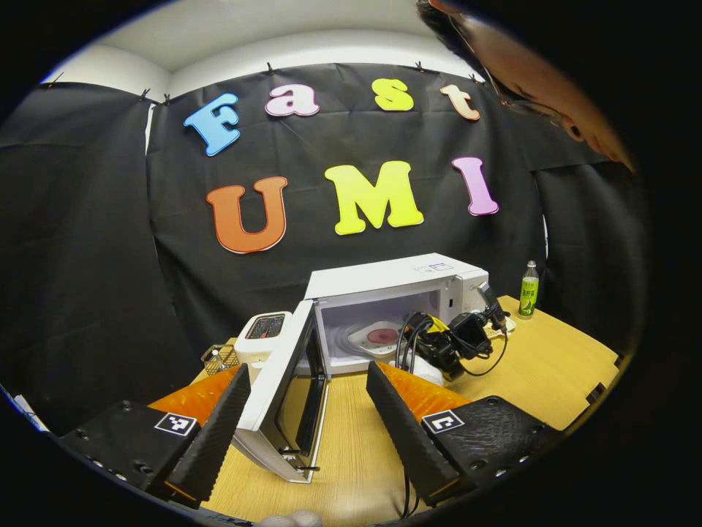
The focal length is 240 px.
Prompt: How far from the camera would you say the spot at (349, 345) is? Measure in metres. Round it. Reply in plain English.
Response: Maybe 0.56 m.

Prompt: Tell me the distance from the camera to the spot at (436, 424). Measure in metres. Round it. Reply in plain English.
Response: The depth is 0.07 m.

Prompt: Distance from camera: which is greater, the spot at (334, 110) or the spot at (133, 176)? Reply in plain English.
Response: The spot at (334, 110) lies farther out.

Prompt: Find the distance between the spot at (423, 190) and the camera. Measure in metres. Round it. Reply in plain English.
Response: About 0.83 m from the camera.

Prompt: How far does the camera sit from the spot at (386, 116)? Measure in metres. Round it. Reply in plain English.
Response: 0.77 m from the camera.

Prompt: What depth does the camera see the spot at (320, 95) at? Measure in metres. Round it. Reply in plain English.
Response: It's 0.71 m away.

Prompt: I'm wondering how far the spot at (349, 345) is from the spot at (423, 190). Measure in metres. Round it. Reply in plain English.
Response: Estimated: 0.67 m.

